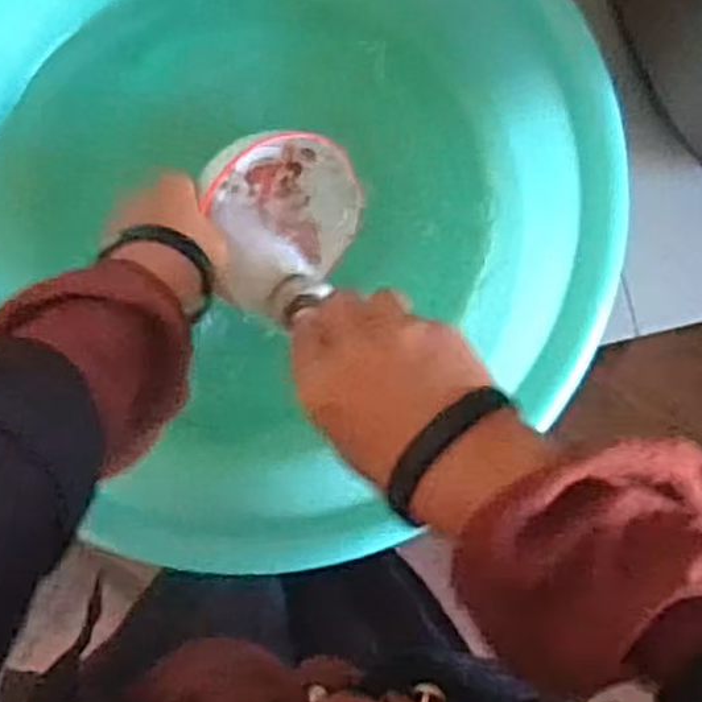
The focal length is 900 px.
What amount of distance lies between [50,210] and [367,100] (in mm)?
213

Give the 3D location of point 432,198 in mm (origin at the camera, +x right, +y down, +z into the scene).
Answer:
(51, -97, 559)

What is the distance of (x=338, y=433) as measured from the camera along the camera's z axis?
0.383 m

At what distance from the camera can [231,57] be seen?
0.552 metres

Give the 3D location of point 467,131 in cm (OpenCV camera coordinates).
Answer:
(7.1, -13.5, 53.9)

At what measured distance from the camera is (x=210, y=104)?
565 millimetres

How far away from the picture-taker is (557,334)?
1.616ft

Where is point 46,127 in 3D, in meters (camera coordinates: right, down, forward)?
(-0.191, -0.141, 0.545)

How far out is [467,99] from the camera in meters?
0.529

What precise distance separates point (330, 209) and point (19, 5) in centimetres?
21.9

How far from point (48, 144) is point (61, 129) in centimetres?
1.2

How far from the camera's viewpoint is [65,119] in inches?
21.63

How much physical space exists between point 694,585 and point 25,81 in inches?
17.63

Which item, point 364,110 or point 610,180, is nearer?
point 610,180

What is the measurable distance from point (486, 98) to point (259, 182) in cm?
15.3

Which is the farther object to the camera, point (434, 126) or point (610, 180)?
point (434, 126)

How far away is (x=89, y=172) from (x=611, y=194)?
322mm

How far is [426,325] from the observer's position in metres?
0.385

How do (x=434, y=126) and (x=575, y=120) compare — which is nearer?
(x=575, y=120)

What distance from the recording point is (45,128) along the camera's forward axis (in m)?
0.546

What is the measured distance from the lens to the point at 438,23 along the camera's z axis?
51.5 centimetres
